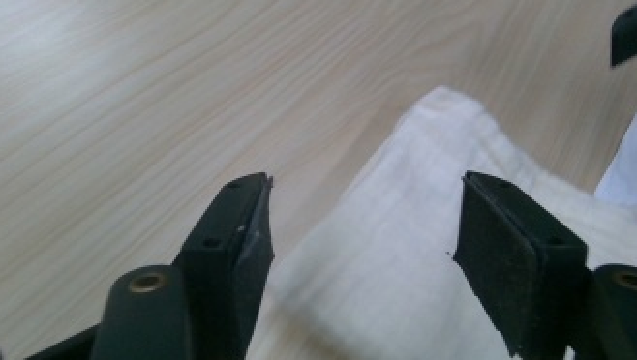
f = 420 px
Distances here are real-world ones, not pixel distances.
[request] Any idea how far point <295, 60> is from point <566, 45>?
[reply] 198 mm or so.
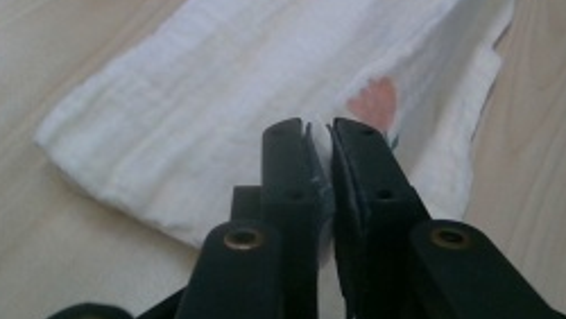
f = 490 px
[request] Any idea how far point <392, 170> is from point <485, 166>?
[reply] 118 mm or so.
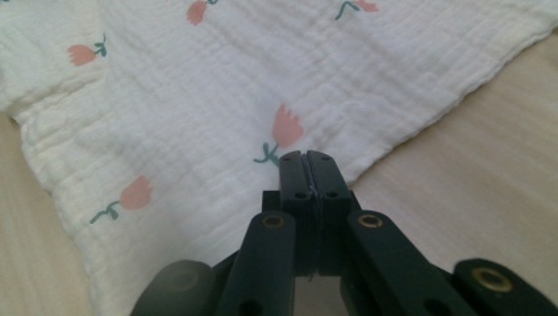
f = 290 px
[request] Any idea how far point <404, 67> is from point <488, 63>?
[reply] 42 mm or so.
